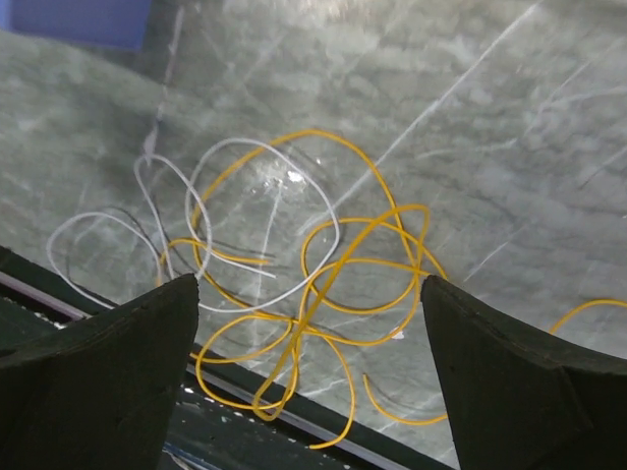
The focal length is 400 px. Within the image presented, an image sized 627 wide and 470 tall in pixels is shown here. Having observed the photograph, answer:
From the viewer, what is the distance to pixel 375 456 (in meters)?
0.267

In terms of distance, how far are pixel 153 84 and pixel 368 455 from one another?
0.268m

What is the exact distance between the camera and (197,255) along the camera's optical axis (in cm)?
24.7

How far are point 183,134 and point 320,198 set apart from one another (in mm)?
85

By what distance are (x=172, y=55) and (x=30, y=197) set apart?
0.467ft

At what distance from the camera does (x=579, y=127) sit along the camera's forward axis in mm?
177

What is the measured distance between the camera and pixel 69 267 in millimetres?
275

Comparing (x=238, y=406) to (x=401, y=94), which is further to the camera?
(x=238, y=406)

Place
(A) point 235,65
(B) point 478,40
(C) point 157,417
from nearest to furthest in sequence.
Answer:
(C) point 157,417
(B) point 478,40
(A) point 235,65

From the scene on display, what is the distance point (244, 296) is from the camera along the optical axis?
24.9cm

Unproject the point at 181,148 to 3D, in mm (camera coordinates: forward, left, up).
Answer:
(227, 74, 49)

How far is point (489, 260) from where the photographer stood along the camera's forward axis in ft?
0.674

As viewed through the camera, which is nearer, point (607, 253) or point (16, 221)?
point (607, 253)

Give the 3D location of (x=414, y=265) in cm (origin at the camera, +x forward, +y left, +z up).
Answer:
(21.5, -5.5, -1.6)

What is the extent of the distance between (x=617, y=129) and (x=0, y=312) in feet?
1.339

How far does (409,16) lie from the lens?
18.0 cm

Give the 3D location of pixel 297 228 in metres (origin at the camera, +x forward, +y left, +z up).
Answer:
(0.225, 0.009, 0.004)

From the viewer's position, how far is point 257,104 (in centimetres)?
20.9

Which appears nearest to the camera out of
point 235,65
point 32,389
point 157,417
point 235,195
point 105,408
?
point 32,389

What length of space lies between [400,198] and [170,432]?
246mm

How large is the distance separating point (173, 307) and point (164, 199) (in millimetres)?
133

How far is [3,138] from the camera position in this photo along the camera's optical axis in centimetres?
25.5

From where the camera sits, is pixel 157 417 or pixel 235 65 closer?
pixel 157 417
